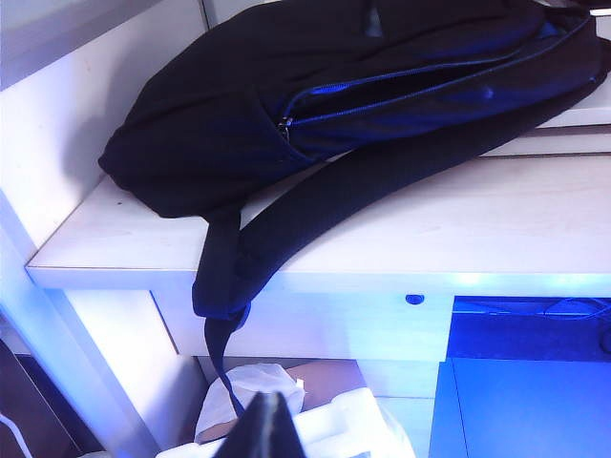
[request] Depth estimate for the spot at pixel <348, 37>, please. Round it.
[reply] 39 cm
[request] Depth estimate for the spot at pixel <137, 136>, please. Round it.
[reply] 38 cm
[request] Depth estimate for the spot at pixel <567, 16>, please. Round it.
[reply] 35 cm
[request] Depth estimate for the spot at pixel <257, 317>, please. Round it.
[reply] 57 cm
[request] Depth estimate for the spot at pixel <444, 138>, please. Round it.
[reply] 35 cm
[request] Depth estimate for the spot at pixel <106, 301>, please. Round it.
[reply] 44 cm
